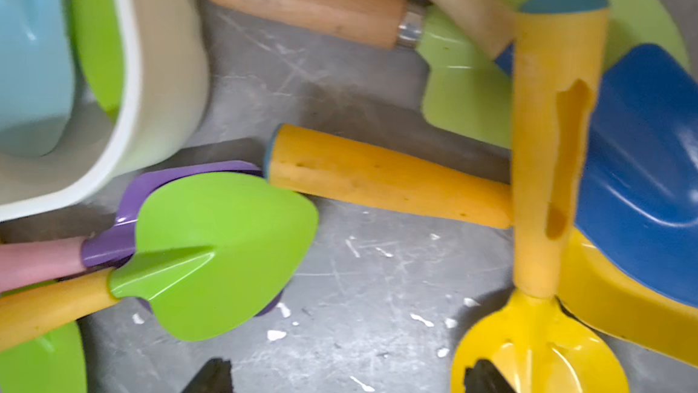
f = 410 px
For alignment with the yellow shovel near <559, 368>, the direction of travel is right.
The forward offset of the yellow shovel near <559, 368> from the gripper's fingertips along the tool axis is 5.3cm.
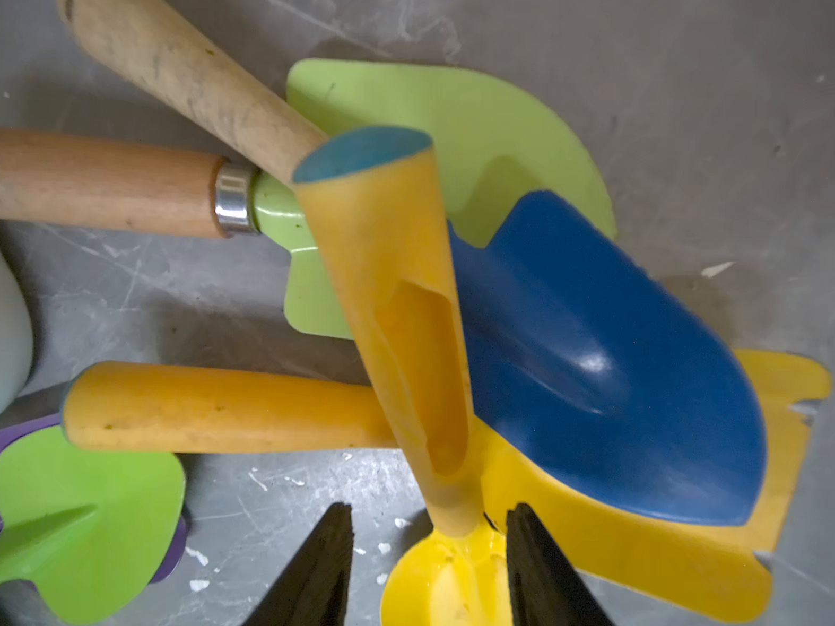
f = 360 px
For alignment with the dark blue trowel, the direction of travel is right.
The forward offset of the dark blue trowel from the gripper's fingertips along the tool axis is 1.6cm.
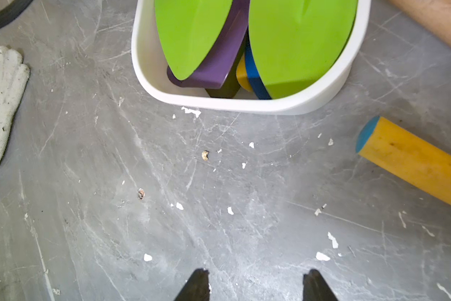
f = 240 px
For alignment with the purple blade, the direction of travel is left.
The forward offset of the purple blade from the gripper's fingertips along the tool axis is 12.4cm.
